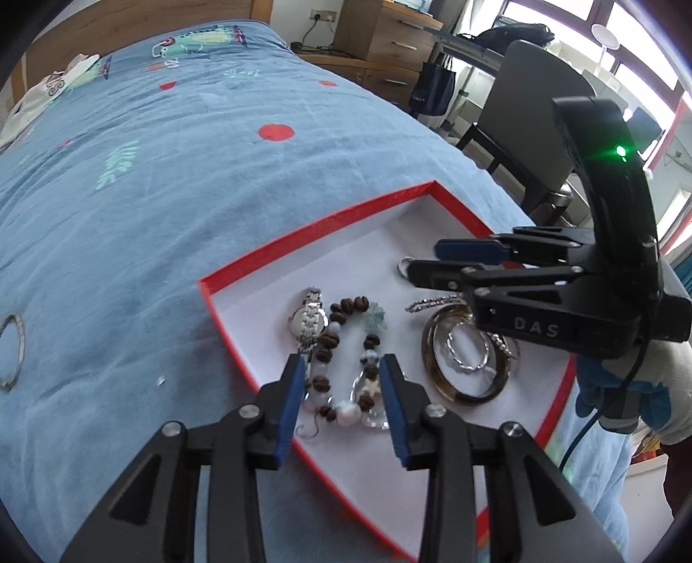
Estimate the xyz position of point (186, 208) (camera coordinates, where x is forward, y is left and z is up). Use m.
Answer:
(0.184, 0.129, 0.069)

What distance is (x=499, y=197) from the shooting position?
31.0 cm

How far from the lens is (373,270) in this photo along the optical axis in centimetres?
19.4

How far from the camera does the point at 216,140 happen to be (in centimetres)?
24.5

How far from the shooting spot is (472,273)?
12.4 centimetres

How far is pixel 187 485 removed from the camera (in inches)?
1.98

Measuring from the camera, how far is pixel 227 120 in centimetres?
27.7

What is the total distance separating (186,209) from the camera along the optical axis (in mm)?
183

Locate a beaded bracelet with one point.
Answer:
(346,360)

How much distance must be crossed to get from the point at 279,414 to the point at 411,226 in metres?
0.193

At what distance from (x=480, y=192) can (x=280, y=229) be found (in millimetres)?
259

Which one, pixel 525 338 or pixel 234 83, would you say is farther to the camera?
pixel 234 83

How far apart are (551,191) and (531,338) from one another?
0.942 m

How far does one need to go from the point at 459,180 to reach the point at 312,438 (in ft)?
1.039

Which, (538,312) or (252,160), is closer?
(538,312)

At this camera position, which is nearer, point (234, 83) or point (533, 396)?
point (533, 396)

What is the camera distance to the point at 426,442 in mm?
67

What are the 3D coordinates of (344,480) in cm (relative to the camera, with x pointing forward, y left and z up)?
(12.0, -0.1, -10.4)
